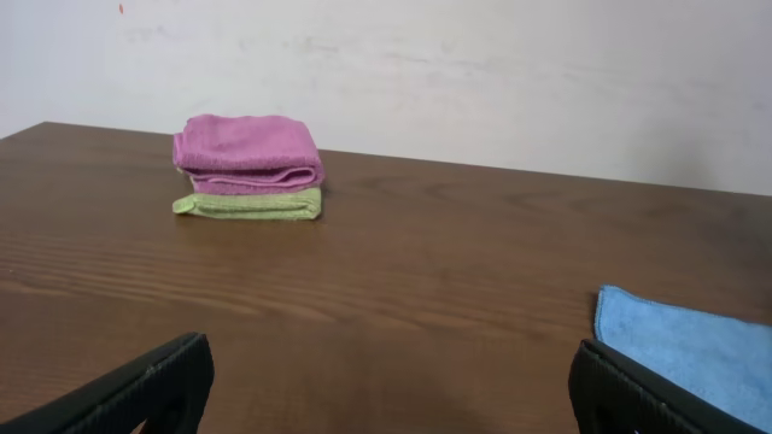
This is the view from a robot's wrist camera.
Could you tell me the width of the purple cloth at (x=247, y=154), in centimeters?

approx. 15.2 cm

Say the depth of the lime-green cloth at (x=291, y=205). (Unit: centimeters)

approx. 43.9 cm

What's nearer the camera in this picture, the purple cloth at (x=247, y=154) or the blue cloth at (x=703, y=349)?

the blue cloth

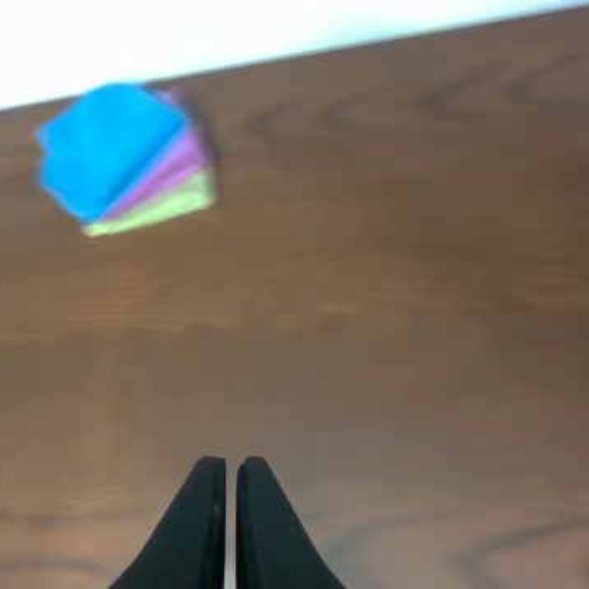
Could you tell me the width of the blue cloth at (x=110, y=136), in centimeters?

approx. 16.1 cm

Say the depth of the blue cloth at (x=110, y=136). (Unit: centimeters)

approx. 59.0 cm

